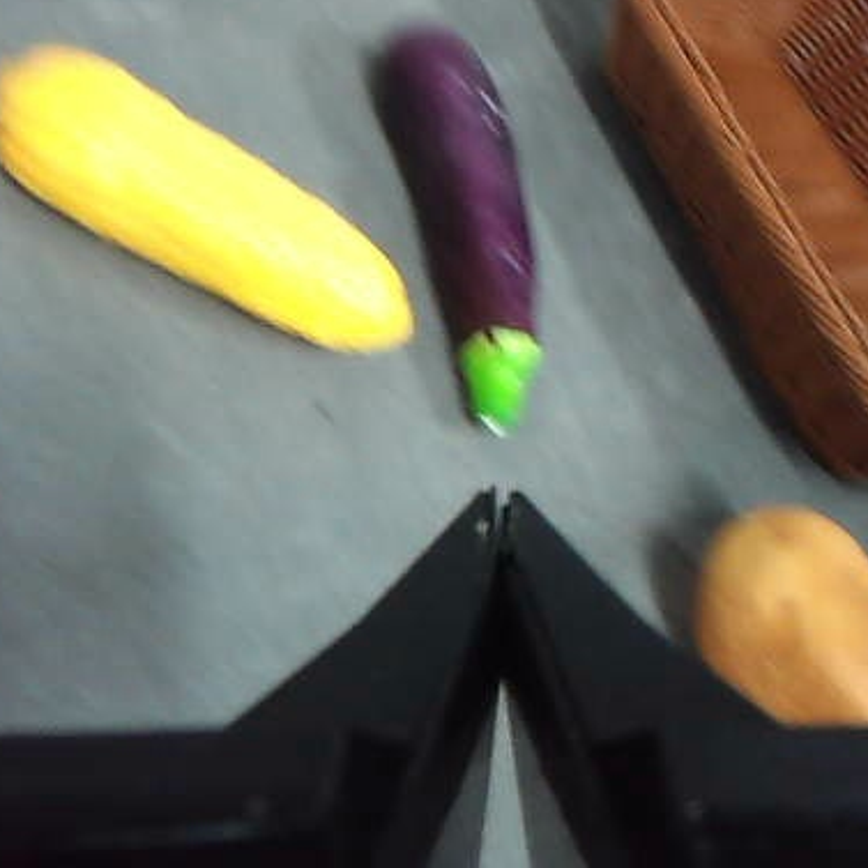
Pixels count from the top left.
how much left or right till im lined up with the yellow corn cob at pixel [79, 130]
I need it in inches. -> Left: 4.5 in.
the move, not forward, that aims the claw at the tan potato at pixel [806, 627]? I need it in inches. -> Right: 3.5 in, down: 4.6 in.
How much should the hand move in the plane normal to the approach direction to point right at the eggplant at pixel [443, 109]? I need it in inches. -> Left: 0.8 in, up: 0.4 in.
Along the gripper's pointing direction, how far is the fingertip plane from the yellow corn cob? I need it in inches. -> Approx. 6.8 in.
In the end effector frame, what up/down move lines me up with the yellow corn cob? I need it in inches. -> Up: 0.7 in.
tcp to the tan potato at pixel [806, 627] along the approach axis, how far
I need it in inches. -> Approx. 5.4 in.
